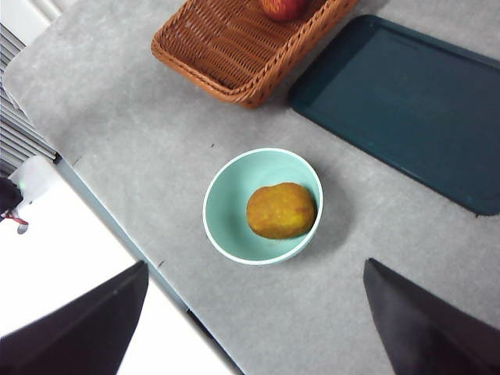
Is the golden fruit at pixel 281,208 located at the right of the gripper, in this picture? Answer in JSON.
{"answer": true}
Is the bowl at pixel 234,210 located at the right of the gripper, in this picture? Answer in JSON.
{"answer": false}
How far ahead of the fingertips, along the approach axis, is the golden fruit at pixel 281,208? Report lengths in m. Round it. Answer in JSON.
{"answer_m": 0.20}
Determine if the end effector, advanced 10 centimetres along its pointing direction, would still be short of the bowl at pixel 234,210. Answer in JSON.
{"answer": true}
